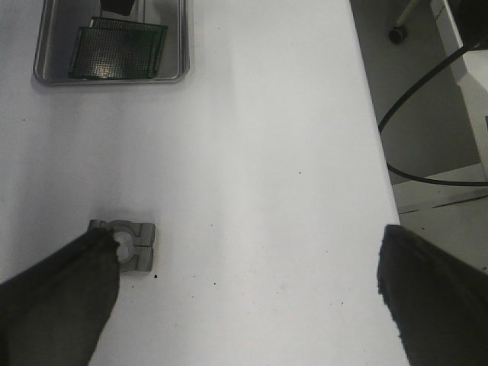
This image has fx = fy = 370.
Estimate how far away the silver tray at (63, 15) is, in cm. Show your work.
Actual size ≈ 15.2 cm
Opposite edges: (37, 42), (187, 42)
Apparent size = 187 - 37 = 150 px
Distance from the camera = focal length · actual size / apparent size = 370 · 15.2 / 150 = 37.5 cm
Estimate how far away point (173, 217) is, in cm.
33.3
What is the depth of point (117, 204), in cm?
33.5
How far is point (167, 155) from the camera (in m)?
0.354
